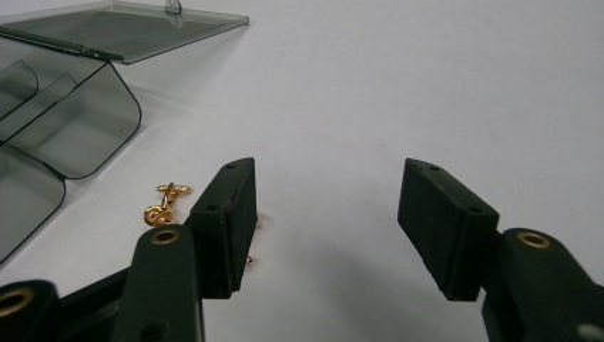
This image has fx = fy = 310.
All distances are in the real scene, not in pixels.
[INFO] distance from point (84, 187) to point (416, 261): 180 mm.
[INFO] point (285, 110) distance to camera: 190 mm.
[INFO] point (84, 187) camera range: 175 mm.
